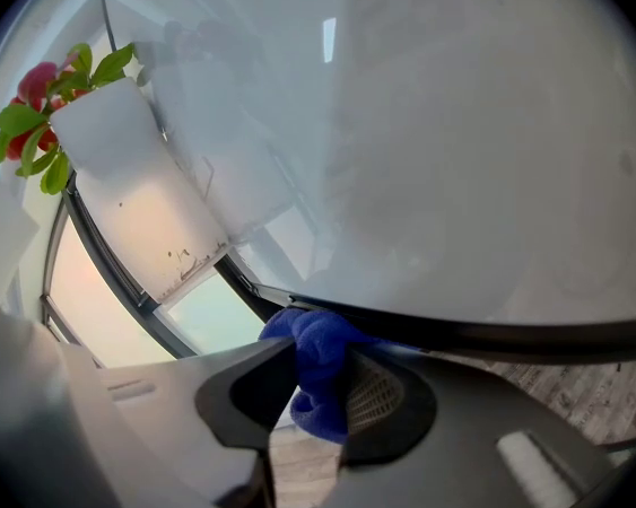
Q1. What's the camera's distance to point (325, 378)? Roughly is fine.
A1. 91 millimeters

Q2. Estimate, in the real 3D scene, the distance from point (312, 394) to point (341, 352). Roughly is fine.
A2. 37 millimeters

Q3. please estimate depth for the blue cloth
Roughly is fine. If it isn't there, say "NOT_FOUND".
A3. 91 millimeters

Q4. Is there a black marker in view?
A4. no

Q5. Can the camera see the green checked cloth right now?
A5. no

